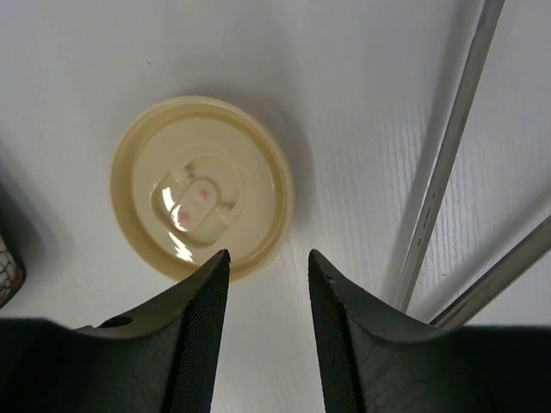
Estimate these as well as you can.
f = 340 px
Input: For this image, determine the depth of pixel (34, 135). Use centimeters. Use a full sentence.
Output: The distance from the camera to pixel (34, 135) is 23.2 centimeters.
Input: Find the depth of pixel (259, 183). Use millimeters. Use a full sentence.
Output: Pixel (259, 183) sits 203 millimeters from the camera.
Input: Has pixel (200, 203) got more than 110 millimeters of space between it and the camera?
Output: Yes.
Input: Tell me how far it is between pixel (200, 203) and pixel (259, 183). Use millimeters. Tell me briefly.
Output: Straight-line distance, pixel (200, 203) to pixel (259, 183): 43 millimeters.
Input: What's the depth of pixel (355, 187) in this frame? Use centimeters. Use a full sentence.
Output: Relative to the camera, pixel (355, 187) sits at a depth of 20.1 centimeters.
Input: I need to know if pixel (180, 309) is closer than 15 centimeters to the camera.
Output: Yes.
